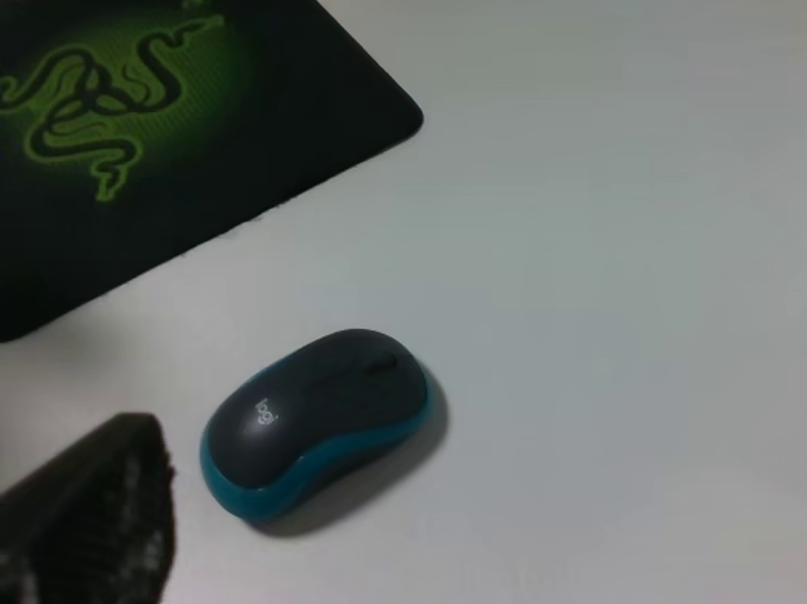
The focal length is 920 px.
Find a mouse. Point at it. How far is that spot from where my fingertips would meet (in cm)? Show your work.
Where the fingertips would meet: pixel (525, 478), depth ≈ 12.0 cm
Mouse: pixel (326, 411), depth ≈ 37.3 cm
Forward = object depth - fingertip depth = 37.3 - 12.0 = 25.3 cm
Right of the fingertips ≈ -7.0 cm
Down from the fingertips ≈ 3.8 cm
Total distance = √(forward² + right² + down²) = √(25.3² + (-7.0)² + 3.8²) = 26.5 cm
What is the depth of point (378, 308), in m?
0.445
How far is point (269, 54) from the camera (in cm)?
56.1
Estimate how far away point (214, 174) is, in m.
0.504
